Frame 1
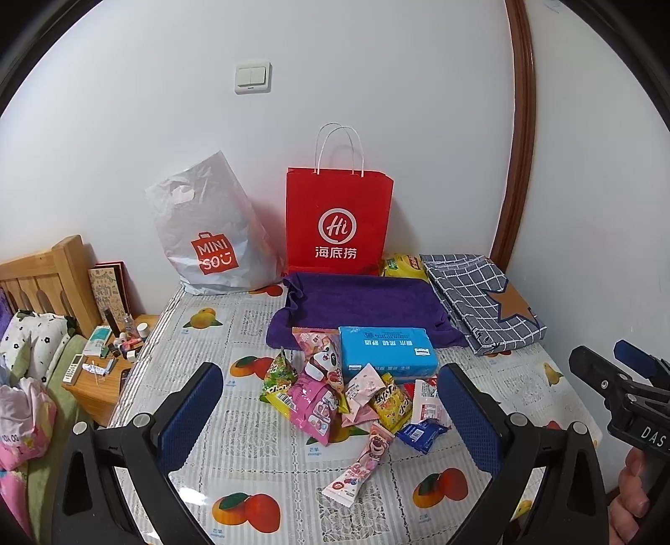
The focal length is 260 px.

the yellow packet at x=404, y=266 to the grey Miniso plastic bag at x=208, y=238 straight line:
0.484 metres
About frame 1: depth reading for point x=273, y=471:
0.260 metres
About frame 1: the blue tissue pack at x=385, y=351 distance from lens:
0.380 metres
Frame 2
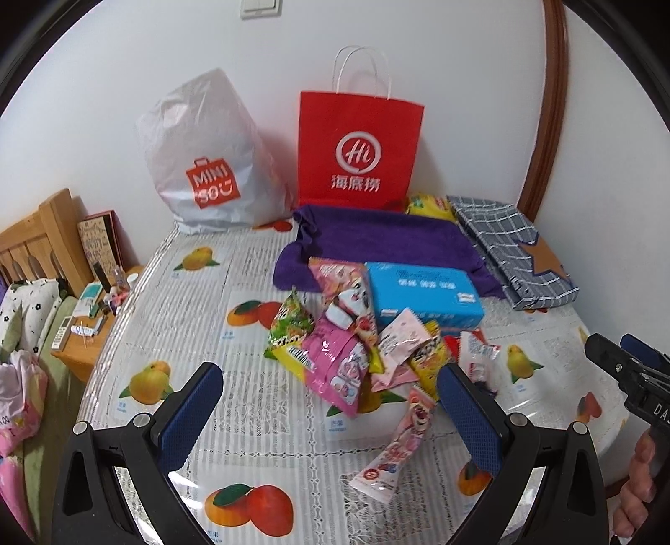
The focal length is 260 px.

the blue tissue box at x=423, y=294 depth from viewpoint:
0.298 metres
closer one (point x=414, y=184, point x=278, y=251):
point x=278, y=251
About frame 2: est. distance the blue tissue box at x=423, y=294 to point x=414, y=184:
0.428 metres
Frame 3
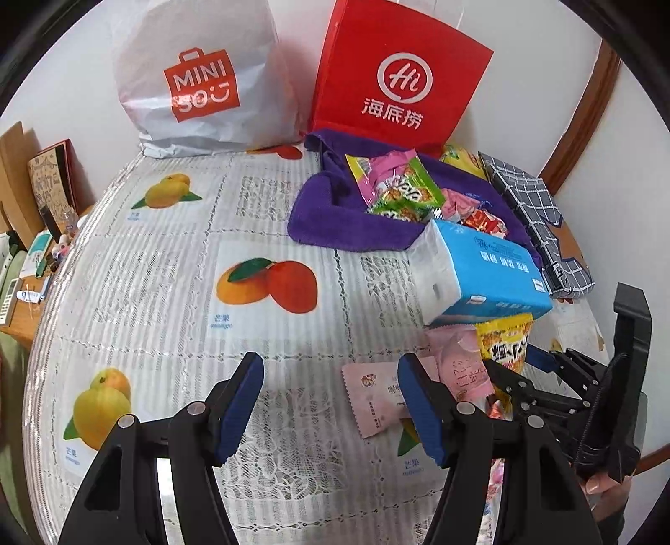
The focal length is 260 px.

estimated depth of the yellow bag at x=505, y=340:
0.179 metres
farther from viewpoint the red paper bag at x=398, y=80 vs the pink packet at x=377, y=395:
the red paper bag
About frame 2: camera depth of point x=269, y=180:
0.445 metres
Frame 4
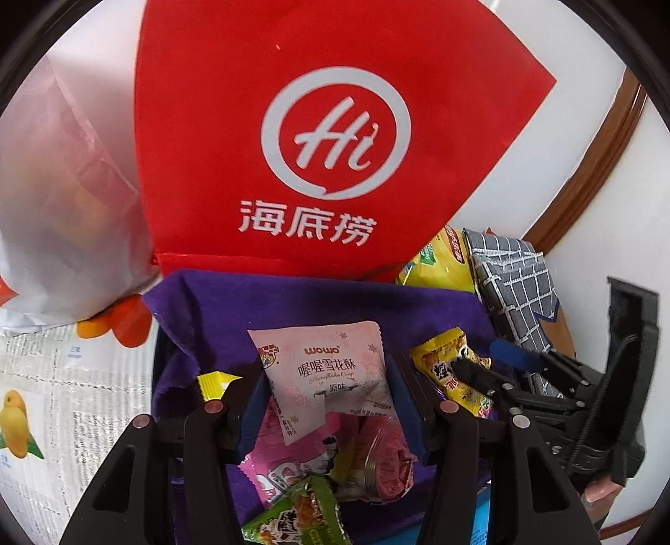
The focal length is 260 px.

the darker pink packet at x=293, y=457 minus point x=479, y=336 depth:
-0.147 metres
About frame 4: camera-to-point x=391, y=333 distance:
0.249 metres
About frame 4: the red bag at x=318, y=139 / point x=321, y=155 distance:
0.011 metres
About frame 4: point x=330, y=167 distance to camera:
0.138 metres
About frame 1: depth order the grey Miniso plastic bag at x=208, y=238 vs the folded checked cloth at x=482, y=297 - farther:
the folded checked cloth
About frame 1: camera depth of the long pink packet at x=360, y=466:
0.256 metres
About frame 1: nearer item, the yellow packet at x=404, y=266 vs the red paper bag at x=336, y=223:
the red paper bag
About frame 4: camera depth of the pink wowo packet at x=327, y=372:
0.098 metres
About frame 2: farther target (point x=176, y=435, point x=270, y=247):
point x=270, y=247
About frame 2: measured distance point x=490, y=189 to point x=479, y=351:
0.589 metres
